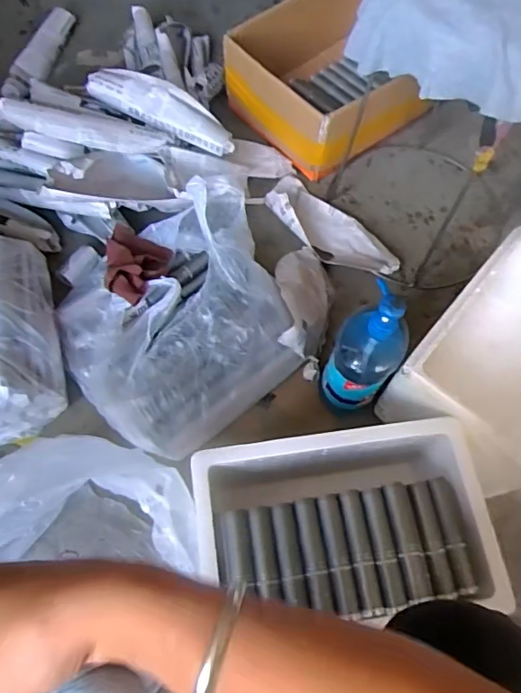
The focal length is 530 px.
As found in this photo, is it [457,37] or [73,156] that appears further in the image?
[73,156]

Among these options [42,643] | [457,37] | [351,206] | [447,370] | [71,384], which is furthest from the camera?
[351,206]

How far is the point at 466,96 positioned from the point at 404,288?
1.195 feet

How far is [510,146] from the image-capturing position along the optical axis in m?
1.06

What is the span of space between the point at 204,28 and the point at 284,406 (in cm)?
90.6

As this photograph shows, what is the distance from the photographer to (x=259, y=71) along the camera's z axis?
36.34 inches

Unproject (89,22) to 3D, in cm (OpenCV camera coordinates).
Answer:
(-39.5, -74.9, 122.9)

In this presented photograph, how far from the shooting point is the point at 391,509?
0.61 meters

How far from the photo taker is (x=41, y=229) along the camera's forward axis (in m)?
0.91

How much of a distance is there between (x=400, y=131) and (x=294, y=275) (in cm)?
47.1

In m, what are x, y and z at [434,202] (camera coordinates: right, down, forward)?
(0.327, -0.271, 1.002)

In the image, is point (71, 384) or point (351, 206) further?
point (351, 206)

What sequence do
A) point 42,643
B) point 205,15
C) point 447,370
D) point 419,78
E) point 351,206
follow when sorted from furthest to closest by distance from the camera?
point 205,15 → point 351,206 → point 447,370 → point 419,78 → point 42,643

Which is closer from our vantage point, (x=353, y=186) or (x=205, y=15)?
(x=353, y=186)

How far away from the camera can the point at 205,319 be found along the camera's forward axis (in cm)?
77.9

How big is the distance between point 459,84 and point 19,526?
26.24 inches

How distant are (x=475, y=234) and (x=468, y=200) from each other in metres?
0.07

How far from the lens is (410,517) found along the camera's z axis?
60.6cm

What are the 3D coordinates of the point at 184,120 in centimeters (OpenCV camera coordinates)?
(-13.3, -39.5, 92.7)

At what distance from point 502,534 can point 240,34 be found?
0.95 meters

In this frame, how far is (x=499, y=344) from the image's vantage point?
0.86 metres

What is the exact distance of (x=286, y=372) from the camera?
31.93 inches

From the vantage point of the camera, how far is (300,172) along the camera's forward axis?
1.02m
